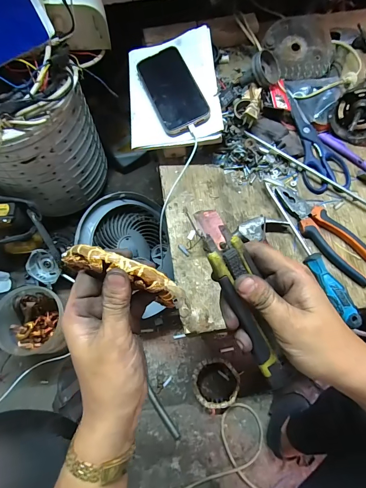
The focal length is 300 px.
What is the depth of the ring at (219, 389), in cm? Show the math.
Edge pixels: (215, 357), (215, 414)
True size across the view ~ 12.6 cm
Size in the image = 414 - 357 = 57 px
Depth = focal length * true size / size in the image = 300 * 12.6 / 57 = 66.3 cm
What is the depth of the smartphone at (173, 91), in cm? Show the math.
Edge pixels: (152, 55), (187, 129)
True size across the view ~ 13.7 cm
Size in the image = sqrt((187 - 152)**2 + (129 - 55)**2) = 82 px
Depth = focal length * true size / size in the image = 300 * 13.7 / 82 = 50.1 cm
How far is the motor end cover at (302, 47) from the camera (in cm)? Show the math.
Edge pixels: (263, 47), (333, 47)
True size across the view ~ 13.2 cm
Size in the image = 333 - 263 = 70 px
Depth = focal length * true size / size in the image = 300 * 13.2 / 70 = 56.6 cm
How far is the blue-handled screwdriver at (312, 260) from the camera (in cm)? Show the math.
Edge pixels: (275, 181), (353, 328)
True size across the view ~ 24.7 cm
Size in the image = sqrt((353 - 275)**2 + (328 - 181)**2) = 166 px
Depth = focal length * true size / size in the image = 300 * 24.7 / 166 = 44.6 cm
